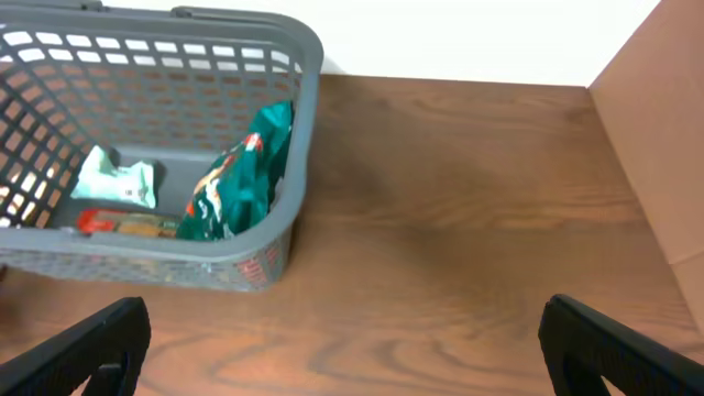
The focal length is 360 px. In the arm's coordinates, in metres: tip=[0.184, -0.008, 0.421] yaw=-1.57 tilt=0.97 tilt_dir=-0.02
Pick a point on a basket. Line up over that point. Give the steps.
Basket: pixel (166, 248)
Going straight down, the gripper lands at: (339, 395)
Error right in the picture: about -0.143 m
Error up in the picture: about 0.092 m
Picture right, in the arm's axes = (cos(yaw), sin(yaw)) = (cos(-1.57), sin(-1.57)) = (0.001, -1.000)
Picture up, in the arm's axes = (-sin(yaw), cos(yaw)) = (1.000, 0.001)
Move = error right * picture right + error up * picture up = -0.143 * (0.001, -1.000) + 0.092 * (1.000, 0.001) = (0.092, 0.143) m
Goal = tip + move = (0.184, -0.008) + (0.092, 0.143) = (0.276, 0.135) m
Length of the move = sqrt(0.092^2 + 0.143^2) = 0.170 m
Already lined up (within 0.02 m)? 0.170 >= 0.02, so no
